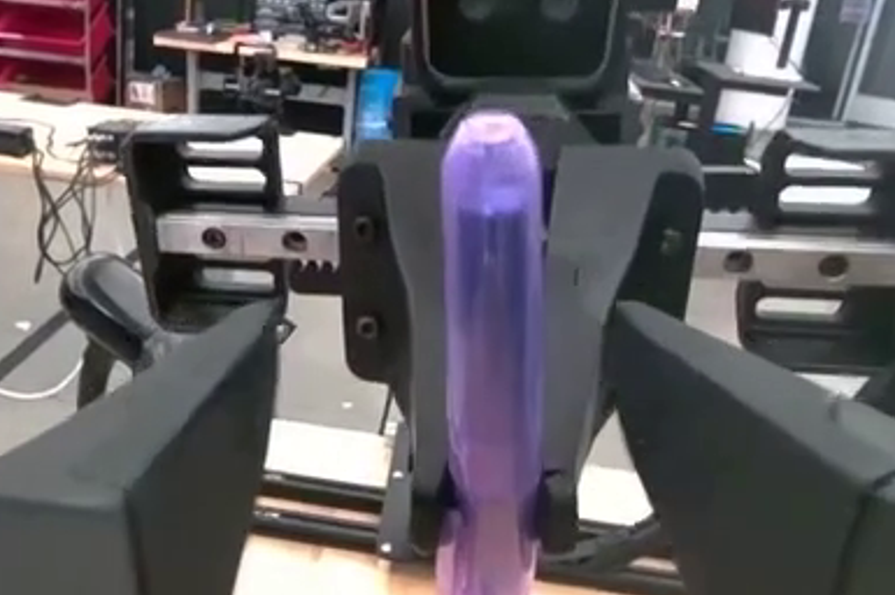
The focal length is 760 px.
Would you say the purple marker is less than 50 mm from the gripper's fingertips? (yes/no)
yes
